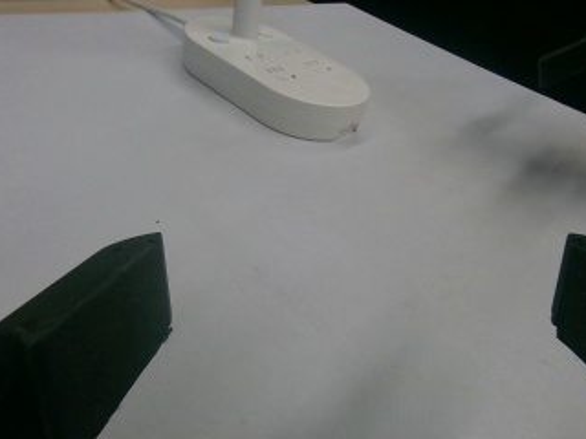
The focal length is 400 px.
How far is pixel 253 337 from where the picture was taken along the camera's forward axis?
171 millimetres

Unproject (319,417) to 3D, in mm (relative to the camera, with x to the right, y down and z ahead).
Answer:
(10, 76, 151)

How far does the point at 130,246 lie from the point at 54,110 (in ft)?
0.749

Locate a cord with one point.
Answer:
(152, 10)

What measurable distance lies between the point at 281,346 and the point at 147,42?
0.320 meters

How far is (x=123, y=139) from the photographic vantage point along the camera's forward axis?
256 mm

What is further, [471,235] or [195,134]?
[195,134]

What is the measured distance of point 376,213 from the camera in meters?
0.250

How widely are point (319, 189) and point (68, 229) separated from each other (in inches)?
5.49

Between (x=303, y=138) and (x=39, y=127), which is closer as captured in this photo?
(x=39, y=127)

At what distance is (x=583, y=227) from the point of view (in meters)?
0.286

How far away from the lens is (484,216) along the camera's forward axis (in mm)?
271

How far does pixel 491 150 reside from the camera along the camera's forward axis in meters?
0.348

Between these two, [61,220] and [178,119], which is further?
[178,119]

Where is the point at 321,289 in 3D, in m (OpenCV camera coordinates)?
(0.014, 0.035, 0.197)

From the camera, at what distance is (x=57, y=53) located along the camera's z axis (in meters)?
0.321

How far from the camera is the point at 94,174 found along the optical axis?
0.228 metres

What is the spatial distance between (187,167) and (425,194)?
16.2 cm
